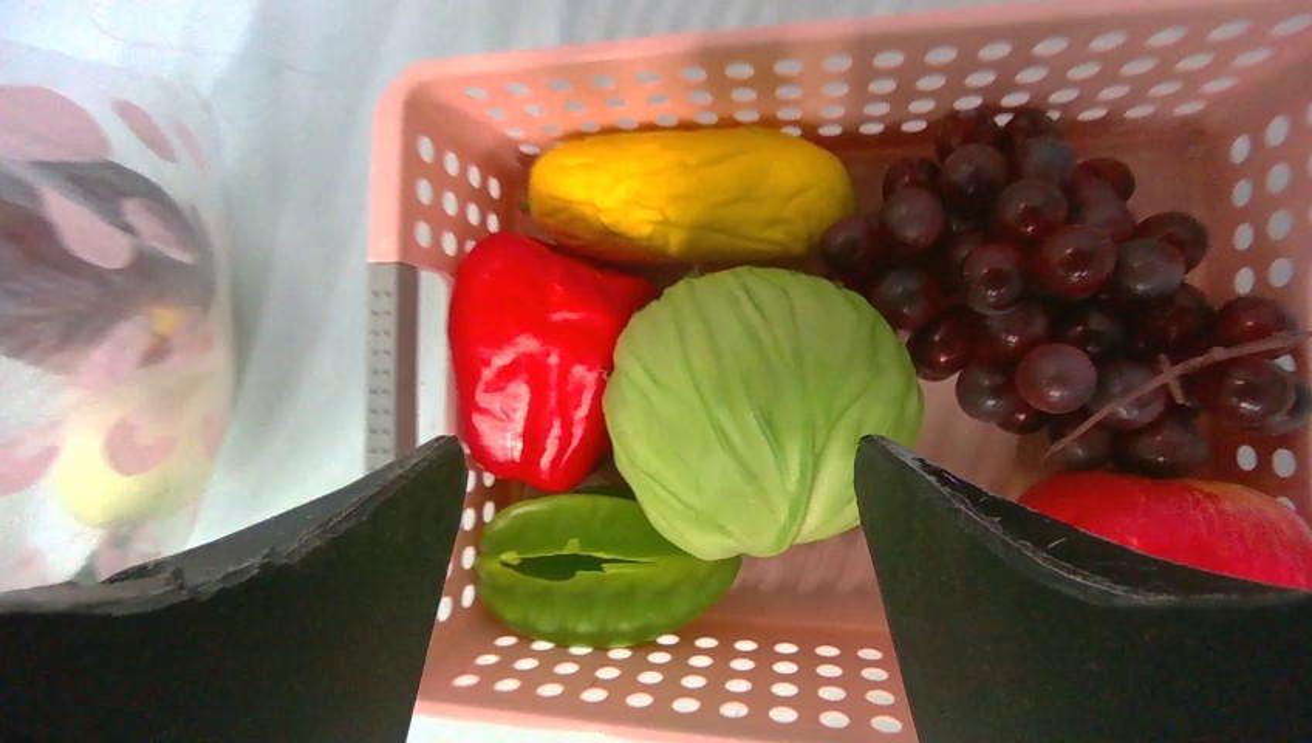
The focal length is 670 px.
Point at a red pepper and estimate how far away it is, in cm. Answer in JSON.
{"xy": [533, 364], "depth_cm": 22.3}
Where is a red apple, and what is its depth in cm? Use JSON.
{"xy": [1182, 525], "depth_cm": 17.4}
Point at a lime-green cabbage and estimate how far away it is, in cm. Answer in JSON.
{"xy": [758, 409], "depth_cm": 17.9}
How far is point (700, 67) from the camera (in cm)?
20.5
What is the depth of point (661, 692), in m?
0.211
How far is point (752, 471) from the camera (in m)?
0.185
